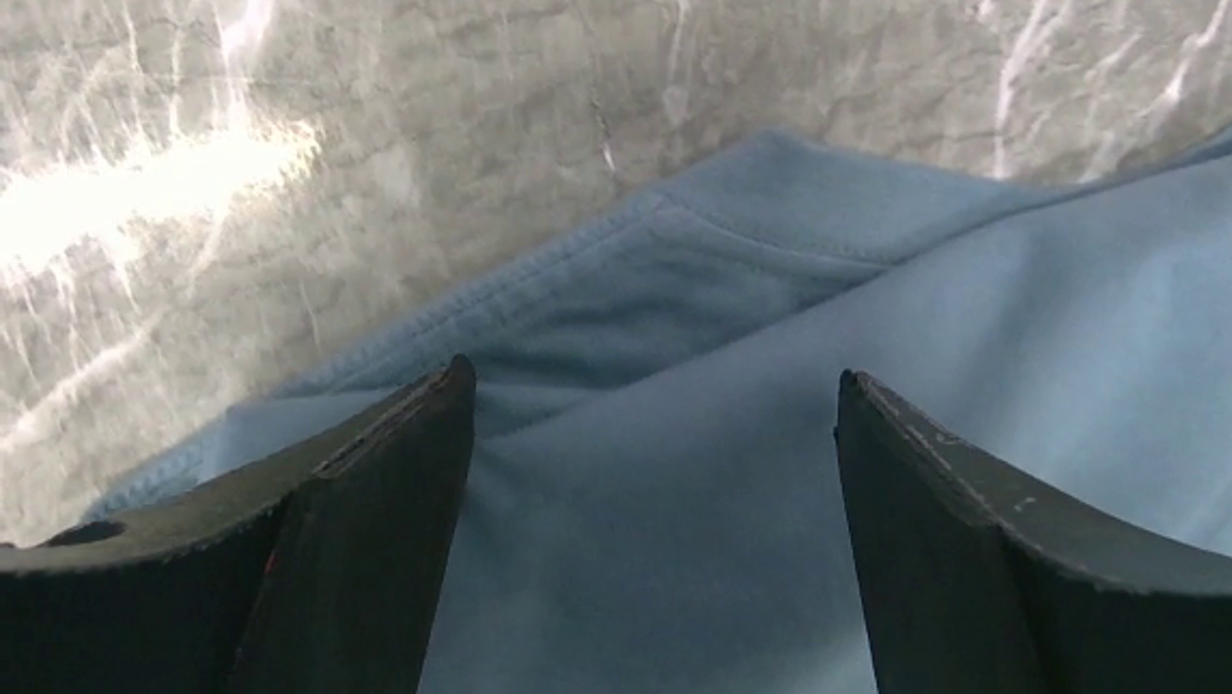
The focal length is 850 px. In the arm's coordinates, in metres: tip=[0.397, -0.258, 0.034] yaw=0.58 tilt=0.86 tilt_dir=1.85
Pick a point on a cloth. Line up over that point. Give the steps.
Cloth: at (1155, 339)
Where the gripper would land: (624, 367)
Offset right in the image ≈ 0.122 m
Offset up in the image ≈ 0.004 m
Image right, in the arm's axes = (cos(yaw), sin(yaw)) = (cos(0.58), sin(0.58)) = (0.836, 0.548)
Image up, in the arm's axes = (-sin(yaw), cos(yaw)) = (-0.548, 0.836)
Move = offset right × image right + offset up × image up = 0.122 × (0.836, 0.548) + 0.004 × (-0.548, 0.836) = (0.100, 0.070) m
Goal = tip + move = (0.397, -0.258) + (0.100, 0.070) = (0.497, -0.188) m
Length of the move = √(0.100² + 0.070²) = 0.122 m
Lined up to begin with (within 0.02 m)? 0.122 ≥ 0.02, so no
